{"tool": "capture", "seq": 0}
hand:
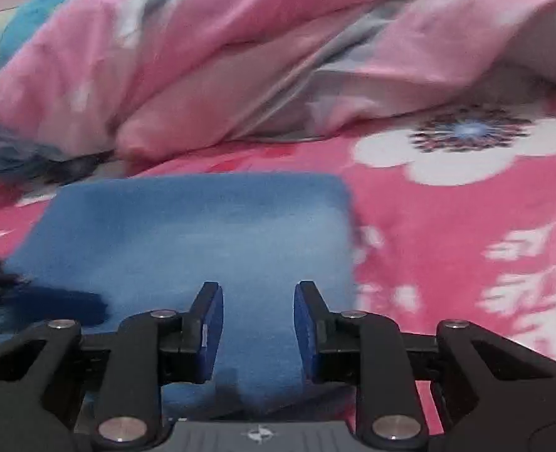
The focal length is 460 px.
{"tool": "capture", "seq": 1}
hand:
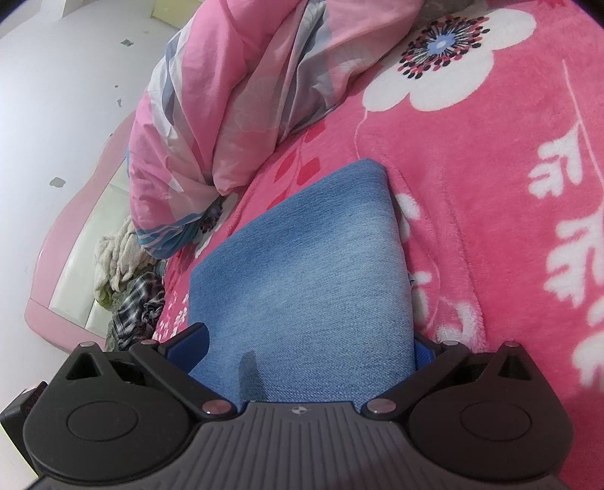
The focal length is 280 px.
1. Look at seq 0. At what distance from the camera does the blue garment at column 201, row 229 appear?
Approximately 29.9 centimetres.
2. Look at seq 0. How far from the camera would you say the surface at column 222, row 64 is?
55.8 centimetres, roughly.
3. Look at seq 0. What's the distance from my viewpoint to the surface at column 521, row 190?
Somewhere near 32.9 centimetres.
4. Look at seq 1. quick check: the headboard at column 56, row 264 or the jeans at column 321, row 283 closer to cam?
The jeans is closer.
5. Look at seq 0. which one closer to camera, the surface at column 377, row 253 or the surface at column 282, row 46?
Pretty sure it's the surface at column 377, row 253.
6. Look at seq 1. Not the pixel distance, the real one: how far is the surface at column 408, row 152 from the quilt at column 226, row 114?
Around 32.5 centimetres.
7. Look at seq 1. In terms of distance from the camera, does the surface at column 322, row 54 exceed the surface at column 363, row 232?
yes
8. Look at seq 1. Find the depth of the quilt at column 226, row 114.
Roughly 40.4 centimetres.
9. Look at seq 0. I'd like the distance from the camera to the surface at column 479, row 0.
About 43.6 centimetres from the camera.
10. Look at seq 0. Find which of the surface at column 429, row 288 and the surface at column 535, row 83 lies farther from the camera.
The surface at column 535, row 83 is the more distant one.
